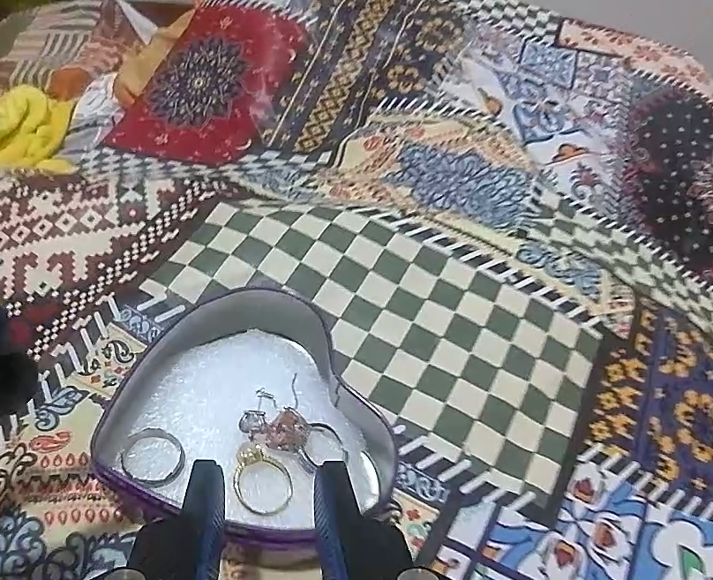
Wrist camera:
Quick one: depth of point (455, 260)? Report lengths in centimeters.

Around 27.2 cm

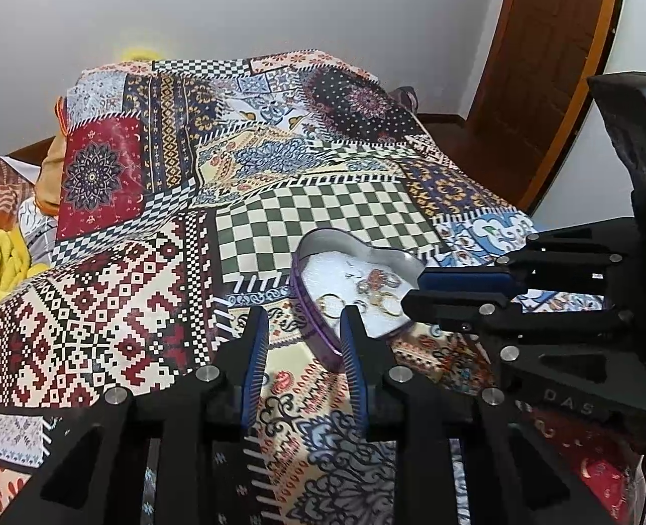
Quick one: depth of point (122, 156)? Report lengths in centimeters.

Around 39.6 cm

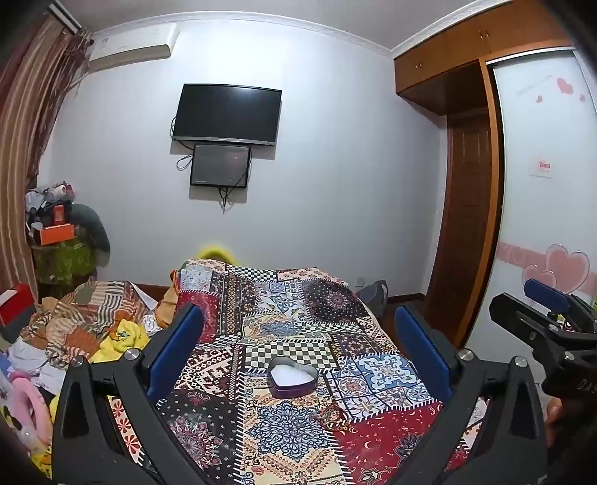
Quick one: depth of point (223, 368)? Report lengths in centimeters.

Around 41.3 cm

